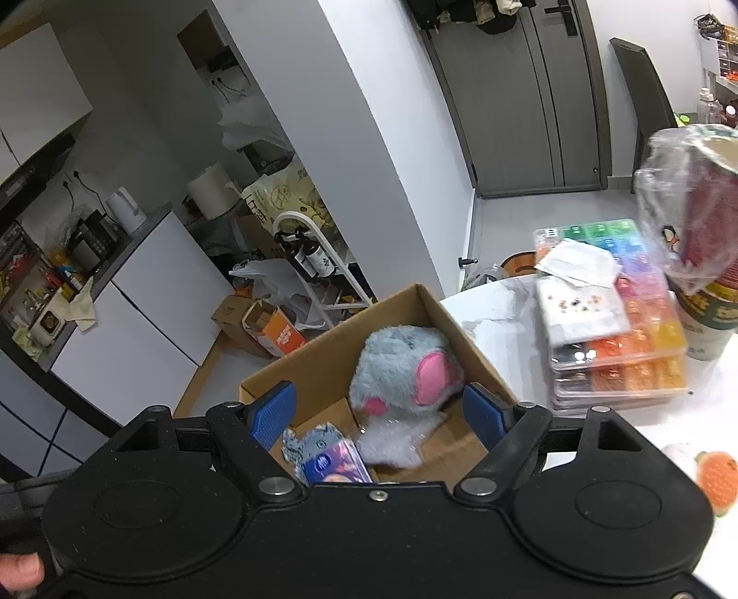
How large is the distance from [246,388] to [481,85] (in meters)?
1.630

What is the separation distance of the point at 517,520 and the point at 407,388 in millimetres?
221

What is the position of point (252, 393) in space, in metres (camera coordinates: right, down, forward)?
(-0.124, 0.088, 0.313)

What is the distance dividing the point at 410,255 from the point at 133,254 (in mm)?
1220

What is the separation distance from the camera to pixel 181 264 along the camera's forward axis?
148.6 centimetres

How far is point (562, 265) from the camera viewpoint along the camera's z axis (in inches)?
11.78

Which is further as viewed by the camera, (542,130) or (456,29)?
(542,130)

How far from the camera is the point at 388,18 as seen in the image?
86.5cm

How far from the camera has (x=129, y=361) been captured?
1219 mm

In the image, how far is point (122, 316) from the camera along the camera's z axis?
3.923 feet

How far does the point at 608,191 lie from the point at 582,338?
5.608 ft

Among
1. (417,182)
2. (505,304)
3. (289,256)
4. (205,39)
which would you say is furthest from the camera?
(205,39)

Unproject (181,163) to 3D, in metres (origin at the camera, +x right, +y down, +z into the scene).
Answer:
(-1.317, -0.934, 1.881)

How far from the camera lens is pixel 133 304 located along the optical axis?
1.248 metres

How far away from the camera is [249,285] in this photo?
1726 mm

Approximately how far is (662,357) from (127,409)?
1.721m

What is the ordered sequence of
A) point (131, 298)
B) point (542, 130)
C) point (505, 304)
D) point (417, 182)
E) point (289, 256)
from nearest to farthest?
point (505, 304)
point (417, 182)
point (289, 256)
point (131, 298)
point (542, 130)

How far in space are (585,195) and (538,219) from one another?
33.4cm

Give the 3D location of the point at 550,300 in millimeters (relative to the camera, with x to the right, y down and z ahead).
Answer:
(152, -3, 278)

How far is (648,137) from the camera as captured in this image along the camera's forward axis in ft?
3.394

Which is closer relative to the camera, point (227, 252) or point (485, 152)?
point (485, 152)

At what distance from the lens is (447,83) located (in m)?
1.373

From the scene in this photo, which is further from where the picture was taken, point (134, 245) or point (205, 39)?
point (205, 39)
